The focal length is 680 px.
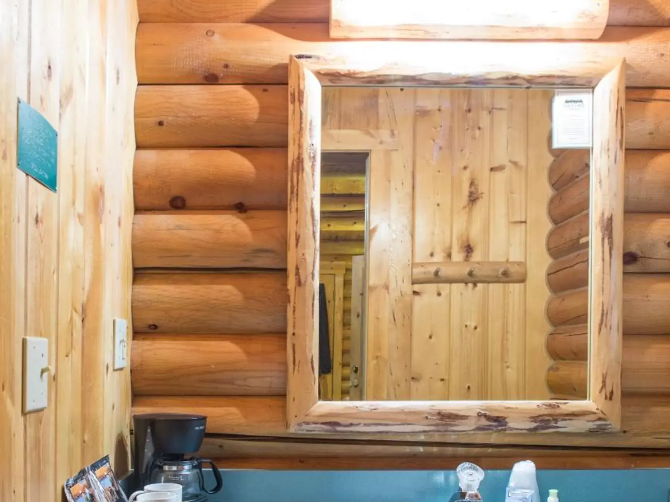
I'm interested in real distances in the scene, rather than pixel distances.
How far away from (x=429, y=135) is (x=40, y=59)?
1105 millimetres

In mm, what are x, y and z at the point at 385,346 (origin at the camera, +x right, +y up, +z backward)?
(138, -267, -1893)

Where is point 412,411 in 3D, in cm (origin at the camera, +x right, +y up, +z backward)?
(21, -44, -186)

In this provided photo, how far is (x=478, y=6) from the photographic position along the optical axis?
1.94 m

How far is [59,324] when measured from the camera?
1.26m

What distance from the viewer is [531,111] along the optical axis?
2.00 m

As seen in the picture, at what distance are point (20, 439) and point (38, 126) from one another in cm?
53

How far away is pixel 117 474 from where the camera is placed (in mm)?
1670

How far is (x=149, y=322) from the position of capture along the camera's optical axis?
187 centimetres

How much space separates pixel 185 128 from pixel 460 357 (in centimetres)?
101

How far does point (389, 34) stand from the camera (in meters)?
1.92

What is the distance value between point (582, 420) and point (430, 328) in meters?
0.48

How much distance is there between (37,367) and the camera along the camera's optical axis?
1.11m

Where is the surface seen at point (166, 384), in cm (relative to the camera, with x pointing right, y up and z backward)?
(-47, -37, -185)

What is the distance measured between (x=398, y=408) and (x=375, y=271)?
384 mm

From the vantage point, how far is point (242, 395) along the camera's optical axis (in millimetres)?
1876

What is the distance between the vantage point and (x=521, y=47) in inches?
78.0

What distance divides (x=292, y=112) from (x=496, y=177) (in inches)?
23.7
